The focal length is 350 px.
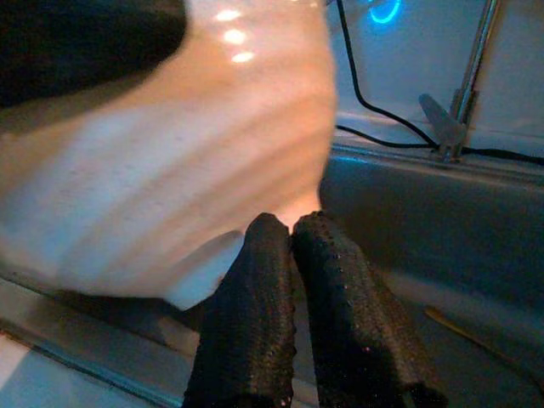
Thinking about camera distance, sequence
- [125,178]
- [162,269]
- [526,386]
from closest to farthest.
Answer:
[125,178] < [162,269] < [526,386]

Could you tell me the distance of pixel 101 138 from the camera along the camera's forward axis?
8.8cm

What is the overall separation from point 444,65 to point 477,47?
4.3 centimetres

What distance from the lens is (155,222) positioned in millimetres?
102

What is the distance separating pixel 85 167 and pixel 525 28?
1.656ft

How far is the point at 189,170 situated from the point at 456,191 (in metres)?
0.416

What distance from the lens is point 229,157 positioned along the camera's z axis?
102 mm

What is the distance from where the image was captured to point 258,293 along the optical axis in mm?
64

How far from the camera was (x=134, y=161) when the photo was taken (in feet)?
0.302

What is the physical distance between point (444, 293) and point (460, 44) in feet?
1.045

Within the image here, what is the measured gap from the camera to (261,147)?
10.7cm

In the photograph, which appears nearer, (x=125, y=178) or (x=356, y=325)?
(x=356, y=325)

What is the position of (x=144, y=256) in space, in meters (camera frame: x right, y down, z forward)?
(-0.039, 0.017, 0.108)

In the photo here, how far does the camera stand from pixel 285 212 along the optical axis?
0.407 feet

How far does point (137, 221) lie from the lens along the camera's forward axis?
10.0 centimetres

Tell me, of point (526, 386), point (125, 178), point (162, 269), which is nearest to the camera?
point (125, 178)

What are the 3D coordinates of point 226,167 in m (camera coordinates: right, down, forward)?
(-0.013, -0.010, 0.103)

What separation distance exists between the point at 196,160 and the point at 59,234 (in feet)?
0.153

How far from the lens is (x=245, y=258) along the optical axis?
0.243ft

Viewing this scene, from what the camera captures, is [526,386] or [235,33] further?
[526,386]

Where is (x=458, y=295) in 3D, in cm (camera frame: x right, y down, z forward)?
(25.1, 12.4, 45.0)

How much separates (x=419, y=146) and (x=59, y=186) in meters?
0.488
